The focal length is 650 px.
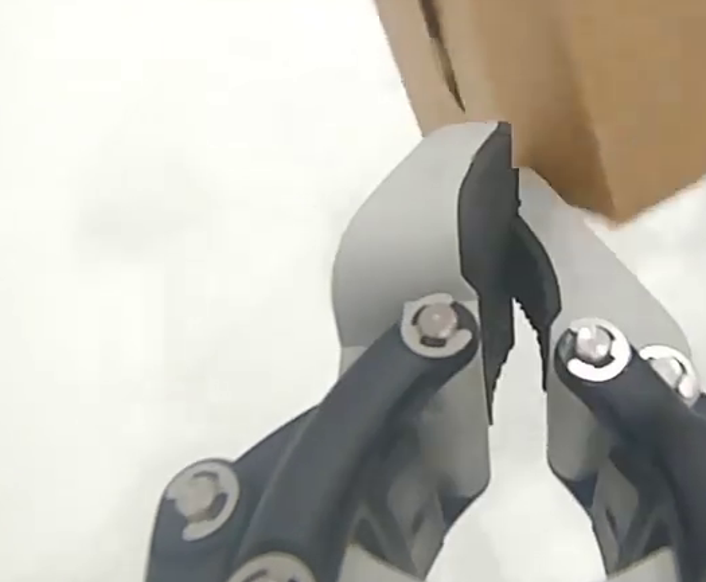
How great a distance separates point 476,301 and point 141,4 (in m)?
0.458

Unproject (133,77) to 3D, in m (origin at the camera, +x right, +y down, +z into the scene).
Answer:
(-0.138, -0.135, 0.429)

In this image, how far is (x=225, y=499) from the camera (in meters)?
0.081

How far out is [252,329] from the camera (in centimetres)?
33.8

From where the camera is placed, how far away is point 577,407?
8.3 centimetres

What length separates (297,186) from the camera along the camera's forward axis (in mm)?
389

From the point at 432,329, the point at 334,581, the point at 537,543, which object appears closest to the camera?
the point at 334,581

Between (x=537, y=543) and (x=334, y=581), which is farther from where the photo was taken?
(x=537, y=543)

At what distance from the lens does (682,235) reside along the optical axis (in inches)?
15.04

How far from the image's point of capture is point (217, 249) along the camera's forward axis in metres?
0.363

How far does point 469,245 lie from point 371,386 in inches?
1.17

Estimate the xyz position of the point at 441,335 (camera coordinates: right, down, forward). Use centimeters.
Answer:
(1.2, 0.6, 8.9)

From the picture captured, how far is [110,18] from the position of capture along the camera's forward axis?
460mm

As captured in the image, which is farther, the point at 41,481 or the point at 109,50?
the point at 109,50

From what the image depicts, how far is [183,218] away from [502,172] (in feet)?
0.934

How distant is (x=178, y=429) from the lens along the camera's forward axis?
31.1 cm

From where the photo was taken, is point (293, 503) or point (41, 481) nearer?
point (293, 503)

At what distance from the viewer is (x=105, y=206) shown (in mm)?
373

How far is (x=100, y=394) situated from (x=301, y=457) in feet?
0.855

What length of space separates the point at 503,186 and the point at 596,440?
4.9cm

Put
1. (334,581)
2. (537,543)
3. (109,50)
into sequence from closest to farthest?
(334,581), (537,543), (109,50)

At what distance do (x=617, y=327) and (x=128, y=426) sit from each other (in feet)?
0.858

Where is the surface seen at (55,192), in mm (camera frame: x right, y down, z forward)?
(-154, -53, 376)
